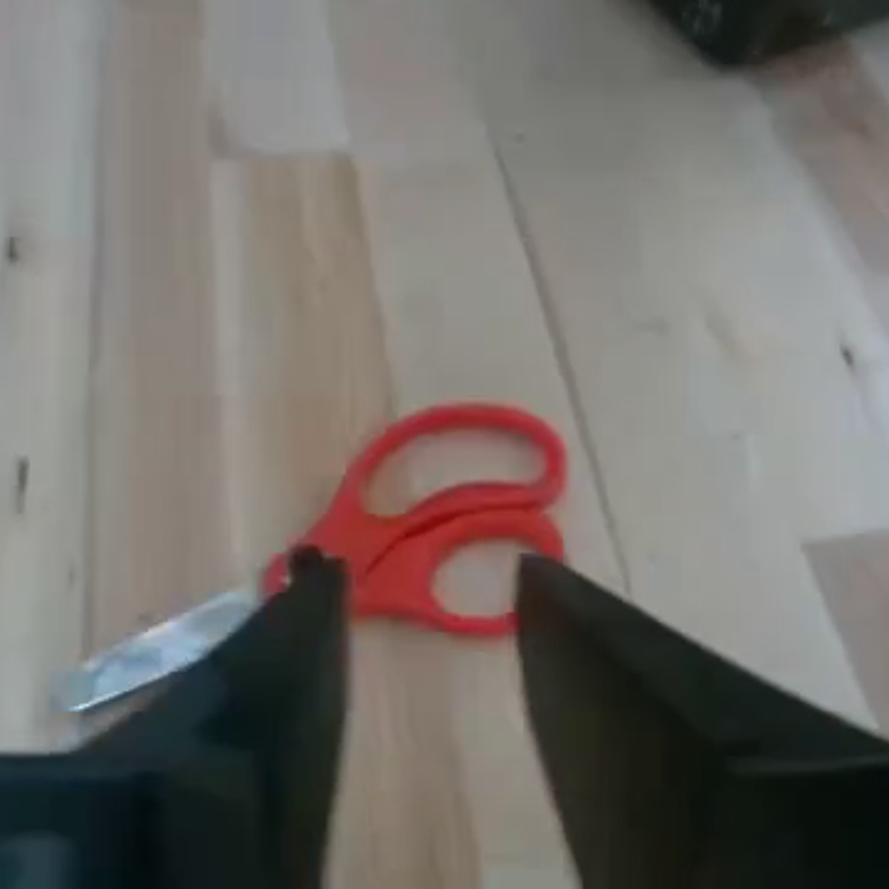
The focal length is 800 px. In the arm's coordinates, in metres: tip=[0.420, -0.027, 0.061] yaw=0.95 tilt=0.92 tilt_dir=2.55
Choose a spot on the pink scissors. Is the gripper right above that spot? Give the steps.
Pink scissors: pixel (391, 546)
Going straight down, the gripper lands at: (430, 718)
Offset right in the picture ≈ -0.008 m
Offset up in the picture ≈ 0.036 m
Picture right, in the arm's axes = (cos(yaw), sin(yaw)) = (cos(0.95), sin(0.95)) = (0.582, 0.813)
Picture up, in the arm's axes = (-sin(yaw), cos(yaw)) = (-0.813, 0.582)
Move = offset right × picture right + offset up × picture up = -0.008 × (0.582, 0.813) + 0.036 × (-0.813, 0.582) = (-0.034, 0.014) m
Goal = tip + move = (0.420, -0.027) + (-0.034, 0.014) = (0.386, -0.013) m
Distance to move = √((-0.034)² + 0.014²) = 0.037 m
Lined up (within 0.02 m)? 0.037 ≥ 0.02, so no
